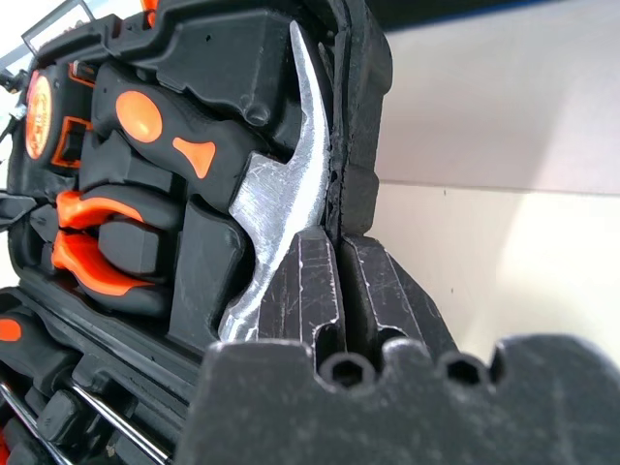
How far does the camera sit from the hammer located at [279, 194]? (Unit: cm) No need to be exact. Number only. 11
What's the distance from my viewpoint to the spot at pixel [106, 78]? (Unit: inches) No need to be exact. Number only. 7
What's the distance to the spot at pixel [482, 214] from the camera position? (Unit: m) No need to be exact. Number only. 0.16
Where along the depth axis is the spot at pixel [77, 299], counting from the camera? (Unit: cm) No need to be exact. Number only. 16
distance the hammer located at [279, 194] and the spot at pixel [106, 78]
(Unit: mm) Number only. 123
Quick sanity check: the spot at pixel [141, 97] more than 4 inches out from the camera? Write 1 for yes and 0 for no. 1
